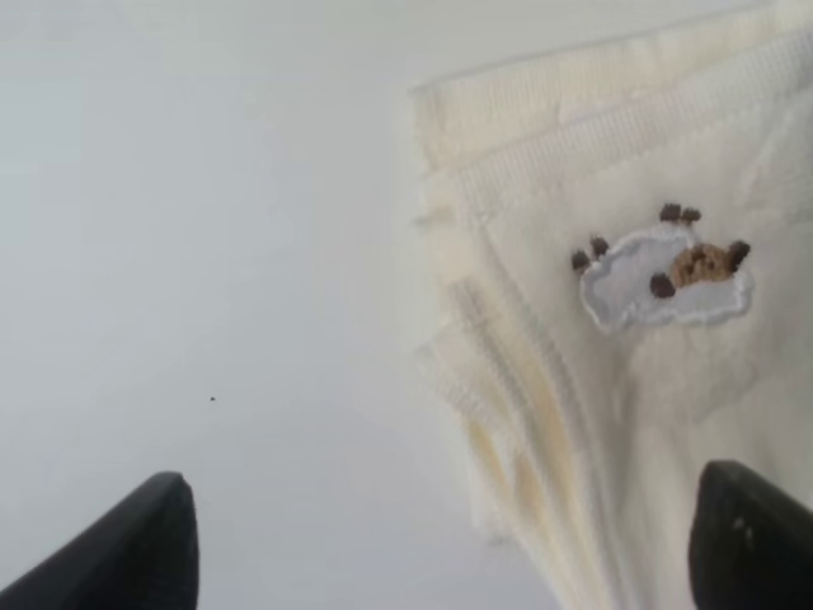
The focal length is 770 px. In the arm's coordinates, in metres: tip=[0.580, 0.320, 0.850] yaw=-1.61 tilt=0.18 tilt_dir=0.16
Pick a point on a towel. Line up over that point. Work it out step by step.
Towel: at (616, 229)
Going straight down, the gripper lands at: (436, 322)
Error right in the image ≈ 0.052 m
Error up in the image ≈ 0.028 m
Image right, in the arm's axes = (cos(yaw), sin(yaw)) = (cos(-1.61), sin(-1.61)) = (-0.039, -0.999)
Image up, in the arm's axes = (-sin(yaw), cos(yaw)) = (0.999, -0.039)
Move = error right × image right + error up × image up = 0.052 × (-0.039, -0.999) + 0.028 × (0.999, -0.039) = (0.026, -0.053) m
Goal = tip + move = (0.580, 0.320) + (0.026, -0.053) = (0.606, 0.267) m
Distance to move = √(0.026² + (-0.053)²) = 0.059 m
Lined up already (within 0.02 m)? 0.059 ≥ 0.02, so no
